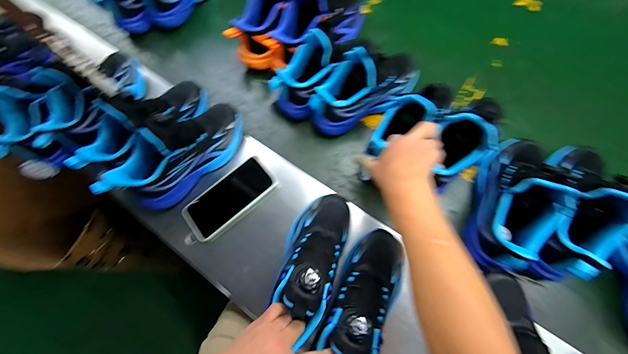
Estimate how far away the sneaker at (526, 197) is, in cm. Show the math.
Edges: (538, 146), (481, 267)
Actual size across the view ≈ 19.6 cm
Apparent size = √((538 − 481)² + (267 − 146)²) = 134 px
Focal length ≈ 270 px
Depth = focal length × actual size ÷ apparent size = 270 × 19.6 ÷ 134 = 39.5 cm
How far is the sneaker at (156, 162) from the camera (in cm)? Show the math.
Edges: (90, 189), (241, 118)
Actual size across the view ≈ 27.5 cm
Apparent size = √((241 − 90)² + (189 − 118)²) = 167 px
Depth = focal length × actual size ÷ apparent size = 270 × 27.5 ÷ 167 = 44.5 cm
